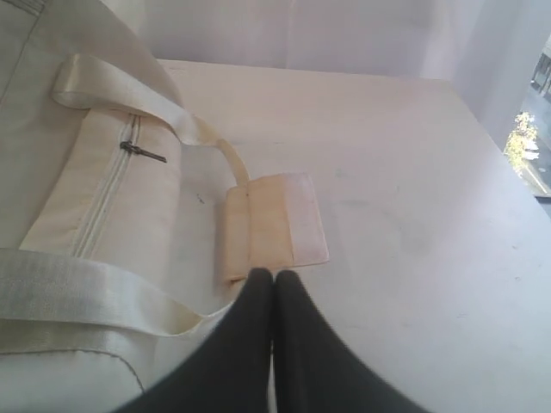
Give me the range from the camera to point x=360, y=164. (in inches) Roughly 18.5 in from the viewpoint.
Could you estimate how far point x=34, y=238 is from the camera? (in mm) Estimated at 244 mm.
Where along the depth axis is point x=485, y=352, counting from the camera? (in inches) I'd say 11.3 in.
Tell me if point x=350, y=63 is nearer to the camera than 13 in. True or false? false
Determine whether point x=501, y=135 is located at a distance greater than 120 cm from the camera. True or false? false
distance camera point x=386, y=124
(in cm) Close to 55.1 cm.
